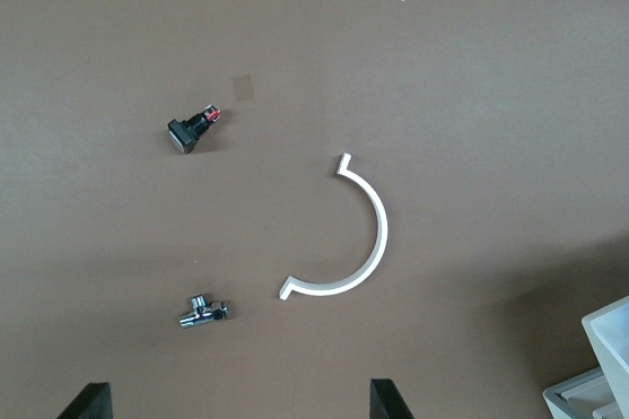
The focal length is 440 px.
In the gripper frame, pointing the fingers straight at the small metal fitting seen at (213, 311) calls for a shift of 6.2 centimetres left and 8.0 centimetres down.
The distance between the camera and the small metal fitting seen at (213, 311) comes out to 55.1 centimetres.
